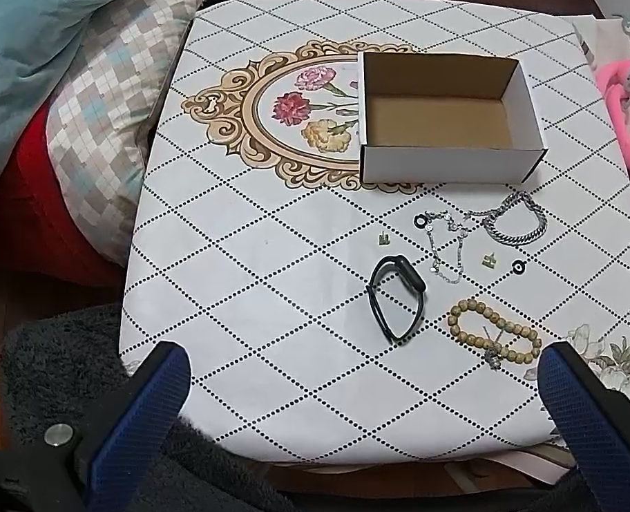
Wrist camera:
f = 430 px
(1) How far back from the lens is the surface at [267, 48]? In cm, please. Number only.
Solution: 49.4
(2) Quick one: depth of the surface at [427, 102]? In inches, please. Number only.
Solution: 17.6
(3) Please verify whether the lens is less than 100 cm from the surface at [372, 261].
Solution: Yes.
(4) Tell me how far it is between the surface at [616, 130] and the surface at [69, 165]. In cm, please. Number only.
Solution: 92.9
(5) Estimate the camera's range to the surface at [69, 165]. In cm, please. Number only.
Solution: 43.8
